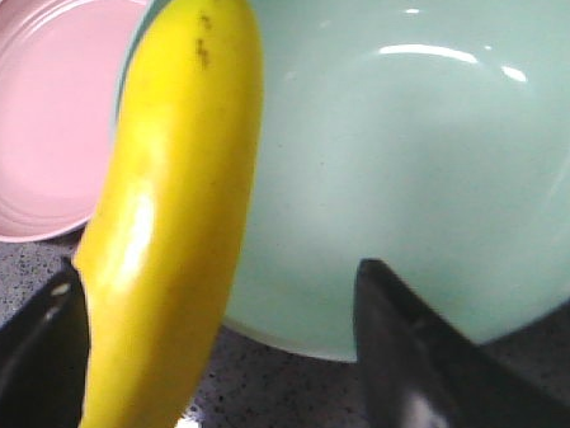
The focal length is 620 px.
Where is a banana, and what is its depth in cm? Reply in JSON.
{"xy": [159, 248], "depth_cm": 16.2}
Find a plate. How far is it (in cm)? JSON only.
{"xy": [20, 132], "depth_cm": 42.2}
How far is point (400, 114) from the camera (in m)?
0.296
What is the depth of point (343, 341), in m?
0.218
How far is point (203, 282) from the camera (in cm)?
16.6
